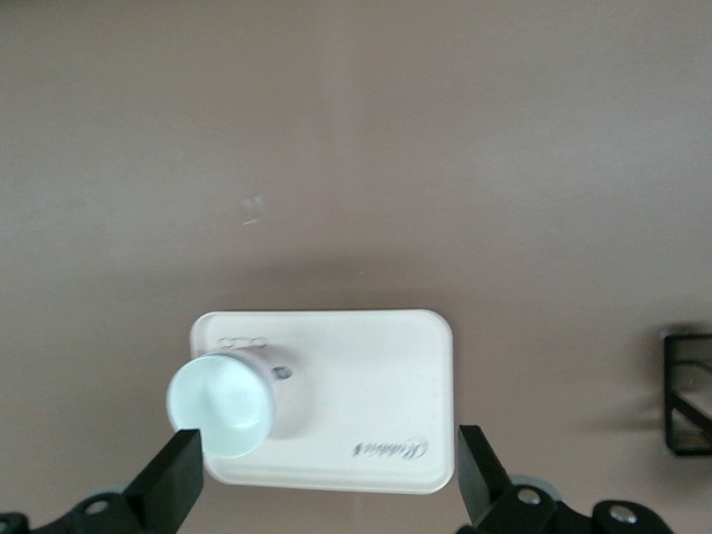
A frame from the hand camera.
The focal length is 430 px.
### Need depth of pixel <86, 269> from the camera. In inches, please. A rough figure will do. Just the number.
21

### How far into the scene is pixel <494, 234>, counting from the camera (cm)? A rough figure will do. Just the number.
46

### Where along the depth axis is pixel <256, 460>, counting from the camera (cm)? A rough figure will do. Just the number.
54

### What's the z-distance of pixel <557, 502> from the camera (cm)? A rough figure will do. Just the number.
11

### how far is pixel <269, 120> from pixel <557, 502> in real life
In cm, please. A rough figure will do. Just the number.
46

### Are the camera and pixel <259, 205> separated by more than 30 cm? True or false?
true

